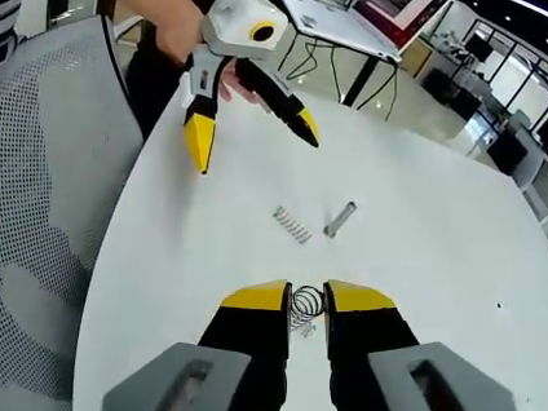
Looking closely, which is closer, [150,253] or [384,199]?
[150,253]

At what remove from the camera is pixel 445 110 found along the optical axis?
3691 millimetres

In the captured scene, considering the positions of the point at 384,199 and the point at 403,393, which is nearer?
the point at 403,393

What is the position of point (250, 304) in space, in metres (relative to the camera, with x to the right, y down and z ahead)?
(-0.009, 0.036, 0.095)

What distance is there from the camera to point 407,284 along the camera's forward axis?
336mm

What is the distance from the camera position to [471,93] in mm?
3473

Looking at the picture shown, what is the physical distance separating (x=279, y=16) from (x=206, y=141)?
0.139 metres

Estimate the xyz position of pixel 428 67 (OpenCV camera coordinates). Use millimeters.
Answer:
(2565, -2259, 3623)

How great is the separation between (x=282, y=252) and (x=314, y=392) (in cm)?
15.7

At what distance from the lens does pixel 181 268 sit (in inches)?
9.85

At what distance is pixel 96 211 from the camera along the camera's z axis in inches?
10.01

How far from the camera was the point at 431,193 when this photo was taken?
52.9cm

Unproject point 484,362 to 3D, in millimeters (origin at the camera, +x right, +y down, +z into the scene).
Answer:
(307, 256, 274)

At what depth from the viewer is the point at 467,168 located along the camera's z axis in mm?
743

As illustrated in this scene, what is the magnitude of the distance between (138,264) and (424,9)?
726 millimetres

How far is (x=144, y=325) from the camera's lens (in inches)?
7.92

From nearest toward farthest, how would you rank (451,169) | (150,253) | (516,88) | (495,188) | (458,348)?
(150,253) → (458,348) → (451,169) → (495,188) → (516,88)

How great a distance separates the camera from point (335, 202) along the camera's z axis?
39.4 cm

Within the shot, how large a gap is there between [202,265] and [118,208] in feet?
0.358

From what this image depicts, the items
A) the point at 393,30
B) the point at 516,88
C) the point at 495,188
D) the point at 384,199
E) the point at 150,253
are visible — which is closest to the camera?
the point at 150,253

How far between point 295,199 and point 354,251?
0.344ft

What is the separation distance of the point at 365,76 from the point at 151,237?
83.2 centimetres

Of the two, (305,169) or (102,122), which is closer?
(102,122)
